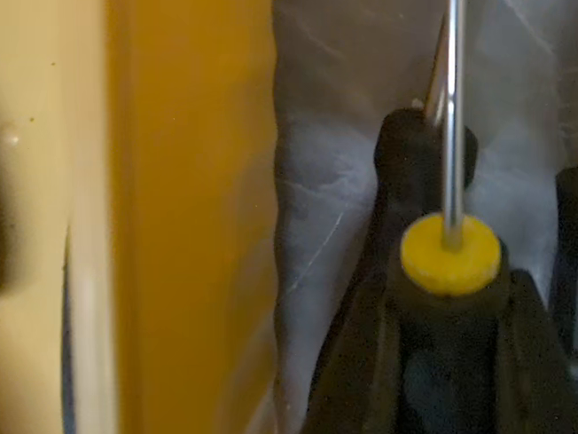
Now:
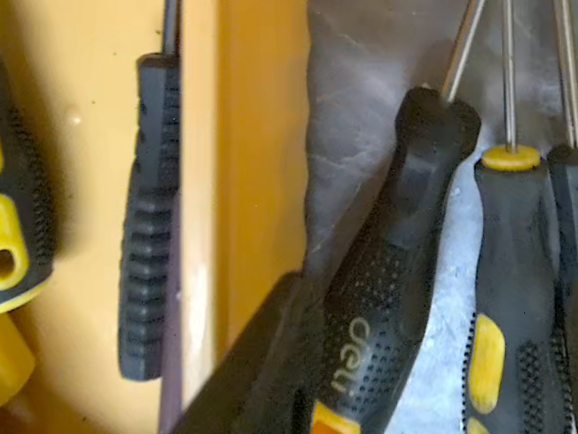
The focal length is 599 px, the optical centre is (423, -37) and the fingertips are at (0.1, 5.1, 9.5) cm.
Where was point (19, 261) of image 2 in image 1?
out of view
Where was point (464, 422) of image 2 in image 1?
out of view
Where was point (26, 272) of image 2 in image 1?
out of view
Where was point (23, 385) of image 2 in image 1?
out of view
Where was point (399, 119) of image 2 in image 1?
[377, 149]
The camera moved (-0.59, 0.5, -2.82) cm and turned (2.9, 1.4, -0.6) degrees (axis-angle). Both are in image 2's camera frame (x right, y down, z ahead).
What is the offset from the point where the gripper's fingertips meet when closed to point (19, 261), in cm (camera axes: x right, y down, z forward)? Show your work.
Match in image 1: out of view, so can't triangulate
Estimated depth: about 15.2 cm
Right of the camera: about -10.3 cm
Down from the camera: about 7.1 cm
Offset = (right, down, depth) - fingertips = (-10.3, 7.1, 15.2) - (0.1, 5.1, 9.5) = (-10.4, 2.0, 5.7) cm
Would closing now pinch that exact spot? no
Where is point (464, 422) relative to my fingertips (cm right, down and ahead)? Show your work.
Match in image 1: out of view, so can't triangulate
Estimated depth: about 14.7 cm
Right of the camera: about 1.0 cm
Down from the camera: about 10.5 cm
Offset = (right, down, depth) - fingertips = (1.0, 10.5, 14.7) - (0.1, 5.1, 9.5) = (0.9, 5.4, 5.2) cm
Would closing now pinch that exact spot? no
